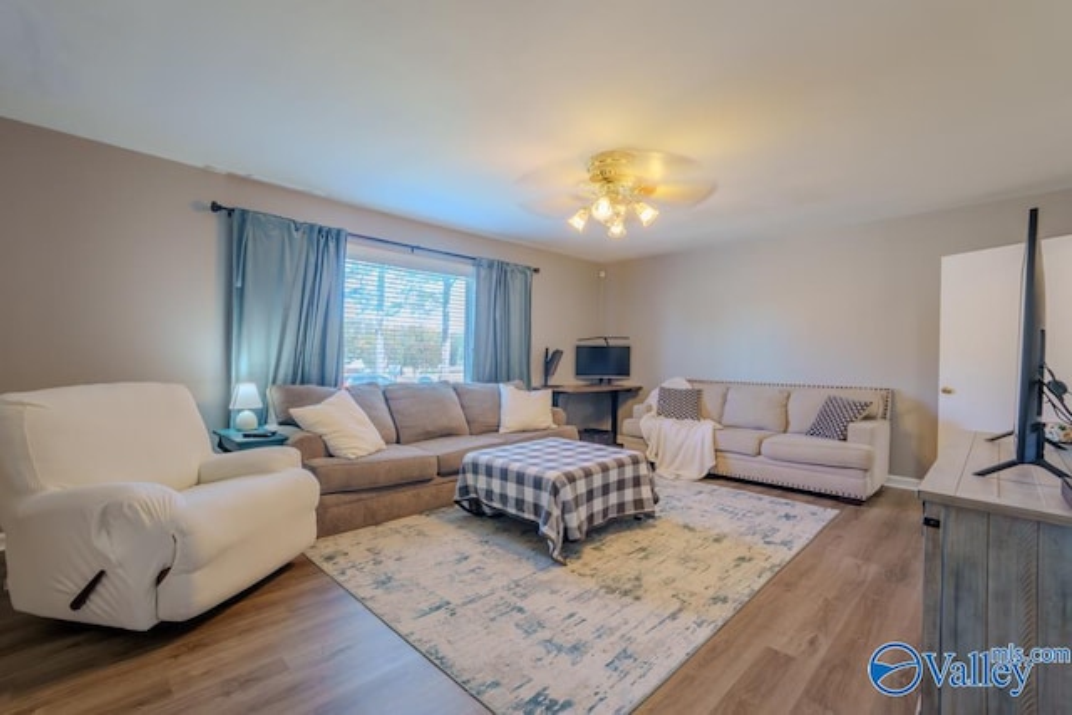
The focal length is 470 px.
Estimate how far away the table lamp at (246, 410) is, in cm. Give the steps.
Opposite edges: (251, 382), (241, 431)
True size ~ 32.9 cm
Size in pixels = sqrt((251 - 241)**2 + (431 - 382)**2) = 50 px
Distance from the camera = focal length * true size / size in pixels = 470 * 32.9 / 50 = 309.3 cm
